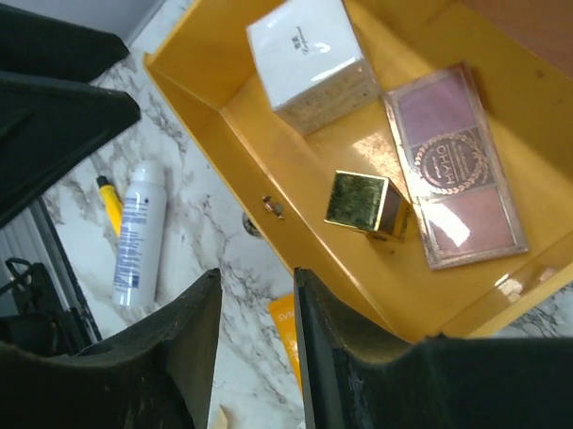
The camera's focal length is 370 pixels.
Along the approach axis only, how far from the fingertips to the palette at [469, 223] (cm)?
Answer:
approx. 4.1 centimetres
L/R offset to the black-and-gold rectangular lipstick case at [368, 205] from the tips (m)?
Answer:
right by 0.045 metres
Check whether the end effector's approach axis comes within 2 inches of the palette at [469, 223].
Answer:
no
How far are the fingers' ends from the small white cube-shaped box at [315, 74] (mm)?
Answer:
approx. 112 millimetres
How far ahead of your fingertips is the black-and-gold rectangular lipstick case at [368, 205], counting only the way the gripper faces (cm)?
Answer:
approx. 2.5 centimetres
